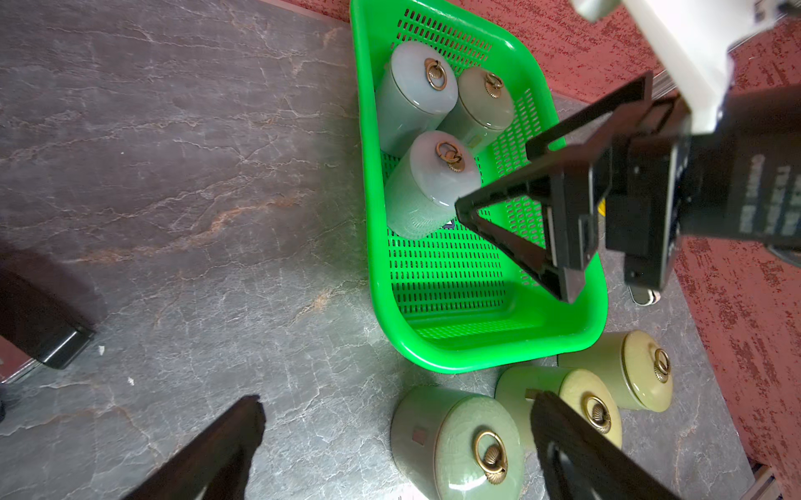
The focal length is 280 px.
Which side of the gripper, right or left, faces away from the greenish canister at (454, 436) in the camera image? left
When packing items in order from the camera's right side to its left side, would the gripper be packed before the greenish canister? no
